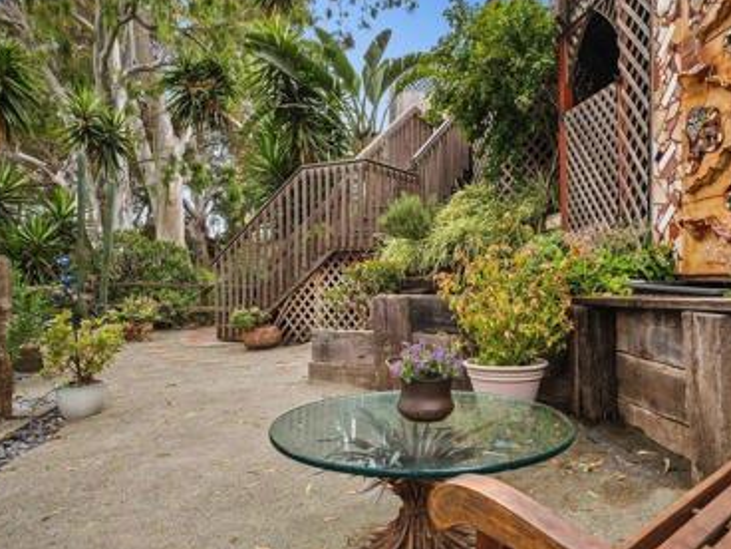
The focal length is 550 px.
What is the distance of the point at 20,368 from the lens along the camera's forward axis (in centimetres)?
685

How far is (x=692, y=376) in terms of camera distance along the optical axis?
2288mm

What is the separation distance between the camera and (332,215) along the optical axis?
797cm

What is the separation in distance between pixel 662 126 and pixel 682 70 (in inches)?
17.8

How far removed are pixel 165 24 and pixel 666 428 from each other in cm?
954

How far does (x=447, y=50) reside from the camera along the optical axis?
6821 mm

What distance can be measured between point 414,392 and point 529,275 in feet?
5.54

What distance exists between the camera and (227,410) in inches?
183

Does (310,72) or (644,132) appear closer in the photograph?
(644,132)

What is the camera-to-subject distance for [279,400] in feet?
15.8

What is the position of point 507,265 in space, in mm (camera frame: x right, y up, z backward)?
(1036, 65, -3853)

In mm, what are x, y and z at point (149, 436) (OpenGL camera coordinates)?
(-1438, -1106, -4097)

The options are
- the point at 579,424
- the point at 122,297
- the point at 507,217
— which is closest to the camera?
the point at 579,424

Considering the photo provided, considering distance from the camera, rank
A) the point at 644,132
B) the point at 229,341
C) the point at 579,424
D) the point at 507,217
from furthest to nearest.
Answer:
the point at 229,341
the point at 507,217
the point at 644,132
the point at 579,424

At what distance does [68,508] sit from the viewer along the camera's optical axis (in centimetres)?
300

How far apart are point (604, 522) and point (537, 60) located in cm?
519

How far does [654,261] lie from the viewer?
4023 millimetres

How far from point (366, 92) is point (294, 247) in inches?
179

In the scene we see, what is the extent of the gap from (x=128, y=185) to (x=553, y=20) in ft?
36.5

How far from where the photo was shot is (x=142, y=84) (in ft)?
45.2

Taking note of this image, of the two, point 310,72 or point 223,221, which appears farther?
point 223,221

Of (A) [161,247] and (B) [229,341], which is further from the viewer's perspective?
(A) [161,247]

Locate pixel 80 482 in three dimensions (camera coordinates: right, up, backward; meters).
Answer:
(-1.53, -1.14, -3.35)
